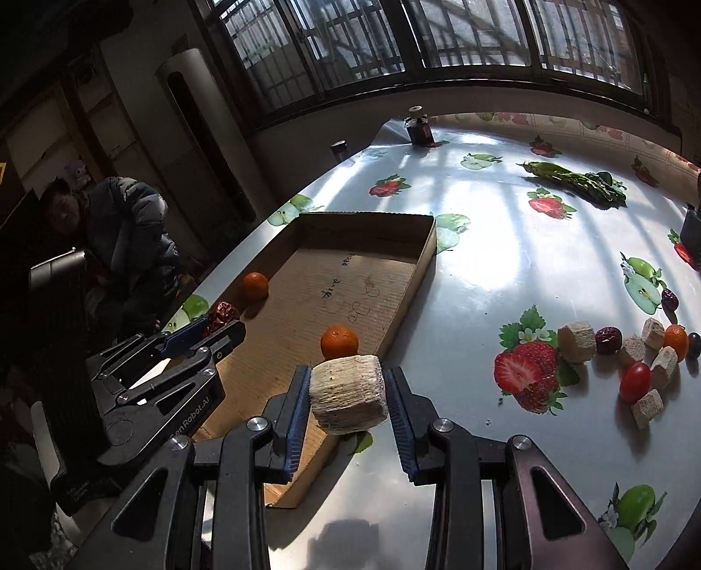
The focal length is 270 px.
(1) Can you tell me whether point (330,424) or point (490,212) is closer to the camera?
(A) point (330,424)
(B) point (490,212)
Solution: A
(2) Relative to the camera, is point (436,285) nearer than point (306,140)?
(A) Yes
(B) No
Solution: A
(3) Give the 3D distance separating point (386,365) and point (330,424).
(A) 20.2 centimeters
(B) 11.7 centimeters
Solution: B
